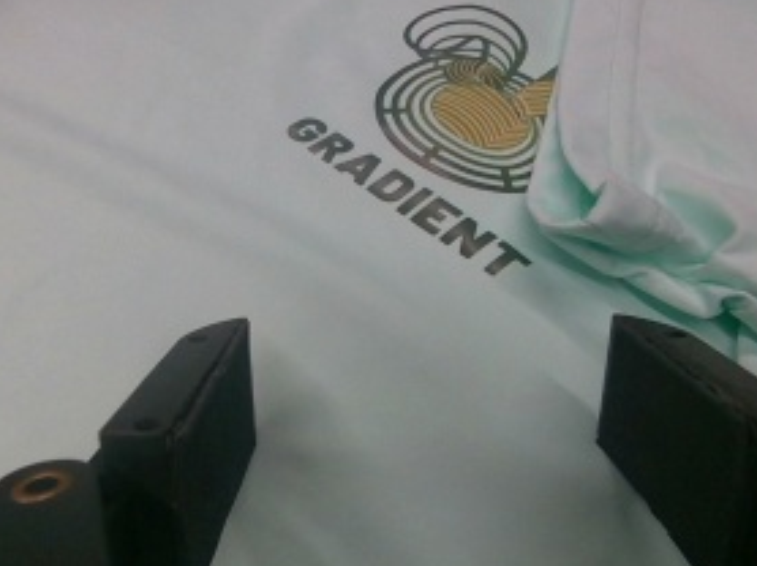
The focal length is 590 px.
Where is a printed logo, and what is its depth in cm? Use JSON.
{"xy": [464, 104], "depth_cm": 15.0}
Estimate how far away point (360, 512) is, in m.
0.099
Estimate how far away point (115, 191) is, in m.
0.138
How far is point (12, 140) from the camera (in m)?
0.148
